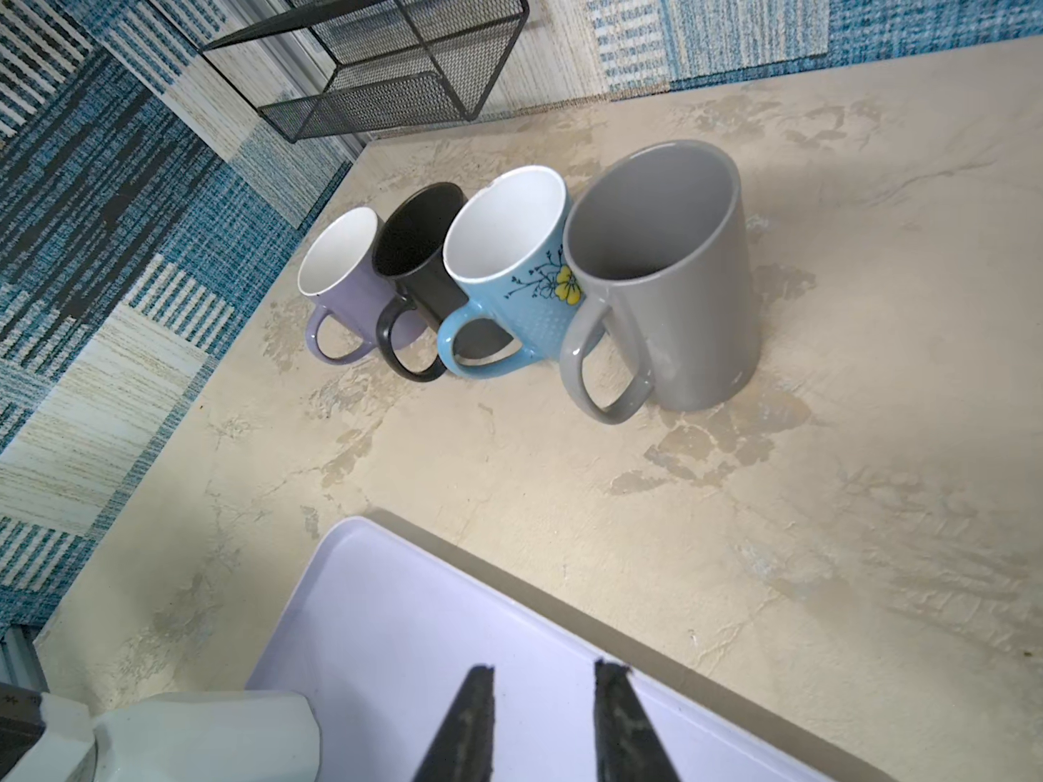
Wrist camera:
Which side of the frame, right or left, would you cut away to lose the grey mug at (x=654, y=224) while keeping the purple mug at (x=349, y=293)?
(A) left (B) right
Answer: (B) right
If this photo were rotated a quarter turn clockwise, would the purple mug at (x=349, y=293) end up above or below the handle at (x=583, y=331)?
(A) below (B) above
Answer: (B) above
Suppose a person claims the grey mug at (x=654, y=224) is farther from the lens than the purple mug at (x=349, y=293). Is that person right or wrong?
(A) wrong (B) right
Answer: (A) wrong
